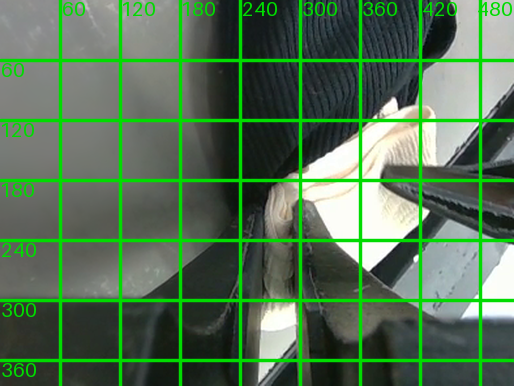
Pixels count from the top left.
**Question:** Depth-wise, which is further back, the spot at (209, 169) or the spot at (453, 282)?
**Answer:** the spot at (453, 282)

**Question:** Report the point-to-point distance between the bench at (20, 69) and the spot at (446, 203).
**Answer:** 4.6 in

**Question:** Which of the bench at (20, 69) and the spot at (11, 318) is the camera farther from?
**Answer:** the bench at (20, 69)

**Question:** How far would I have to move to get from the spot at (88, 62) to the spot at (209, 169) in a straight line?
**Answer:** 1.8 in

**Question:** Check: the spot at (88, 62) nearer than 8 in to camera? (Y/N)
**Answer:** Y

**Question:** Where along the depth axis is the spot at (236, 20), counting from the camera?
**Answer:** 4.6 in

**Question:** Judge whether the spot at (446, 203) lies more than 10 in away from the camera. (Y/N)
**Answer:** N

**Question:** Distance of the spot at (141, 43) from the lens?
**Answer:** 4.2 in

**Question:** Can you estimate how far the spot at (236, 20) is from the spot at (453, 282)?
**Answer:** 10.2 in

